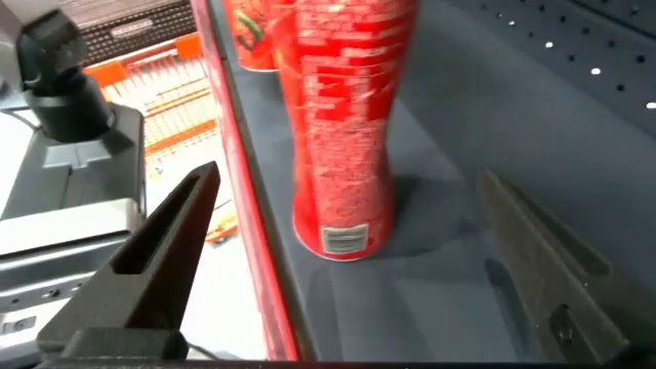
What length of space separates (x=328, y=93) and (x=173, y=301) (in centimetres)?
9.2

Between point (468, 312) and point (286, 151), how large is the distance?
0.18 m

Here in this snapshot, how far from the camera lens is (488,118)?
29.6cm

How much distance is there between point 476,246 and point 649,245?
0.11 m

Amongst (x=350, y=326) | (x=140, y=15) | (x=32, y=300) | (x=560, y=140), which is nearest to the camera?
(x=350, y=326)

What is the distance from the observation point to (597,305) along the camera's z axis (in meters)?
0.07

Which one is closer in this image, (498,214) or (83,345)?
(83,345)

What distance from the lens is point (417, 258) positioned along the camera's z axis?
21.9 centimetres

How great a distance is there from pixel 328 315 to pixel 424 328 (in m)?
0.06

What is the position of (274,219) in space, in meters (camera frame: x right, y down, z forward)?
(-0.038, 0.026, 0.239)

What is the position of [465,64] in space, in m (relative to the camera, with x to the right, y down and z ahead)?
(0.144, -0.124, 0.346)

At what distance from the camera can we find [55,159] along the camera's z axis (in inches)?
17.24

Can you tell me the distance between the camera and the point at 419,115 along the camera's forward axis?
0.30 metres

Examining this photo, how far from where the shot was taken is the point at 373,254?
222 millimetres

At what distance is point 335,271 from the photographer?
0.21m

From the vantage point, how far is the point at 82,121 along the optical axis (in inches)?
17.44

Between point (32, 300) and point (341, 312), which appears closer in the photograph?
point (341, 312)

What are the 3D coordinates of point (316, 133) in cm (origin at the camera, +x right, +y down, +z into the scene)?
(-0.5, -2.2, 15.0)

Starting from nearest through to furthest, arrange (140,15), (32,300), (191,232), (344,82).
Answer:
(191,232) < (344,82) < (32,300) < (140,15)

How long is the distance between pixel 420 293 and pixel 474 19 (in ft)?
1.09

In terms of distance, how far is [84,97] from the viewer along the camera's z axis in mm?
436

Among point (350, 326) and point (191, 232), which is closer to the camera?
point (191, 232)

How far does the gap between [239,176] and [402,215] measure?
126mm
